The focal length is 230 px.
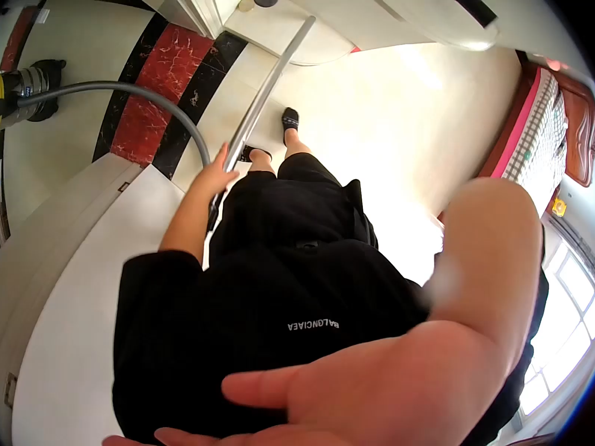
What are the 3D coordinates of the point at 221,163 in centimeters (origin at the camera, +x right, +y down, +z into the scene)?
(-17.2, -13.7, 48.8)

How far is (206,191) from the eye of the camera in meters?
0.429

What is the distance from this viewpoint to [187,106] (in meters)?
0.926

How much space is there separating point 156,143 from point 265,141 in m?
0.588

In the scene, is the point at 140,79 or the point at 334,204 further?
the point at 140,79

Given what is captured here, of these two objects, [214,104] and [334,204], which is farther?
[214,104]

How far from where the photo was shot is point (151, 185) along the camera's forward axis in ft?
3.123

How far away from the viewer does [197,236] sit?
0.391m

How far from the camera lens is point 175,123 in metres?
0.965

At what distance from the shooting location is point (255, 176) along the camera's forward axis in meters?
0.538

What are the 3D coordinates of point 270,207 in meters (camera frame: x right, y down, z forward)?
(-0.051, -0.029, 0.432)

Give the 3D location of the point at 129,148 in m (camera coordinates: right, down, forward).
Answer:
(-0.909, -0.415, 0.947)

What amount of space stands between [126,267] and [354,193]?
532 millimetres

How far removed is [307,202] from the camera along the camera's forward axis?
1.541 ft

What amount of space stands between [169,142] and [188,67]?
409mm

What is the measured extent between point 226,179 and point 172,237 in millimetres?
177

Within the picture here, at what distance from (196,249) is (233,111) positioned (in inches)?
33.12

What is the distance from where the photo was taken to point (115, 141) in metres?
0.887

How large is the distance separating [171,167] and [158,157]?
9.8 cm

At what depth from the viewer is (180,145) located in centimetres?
102.8
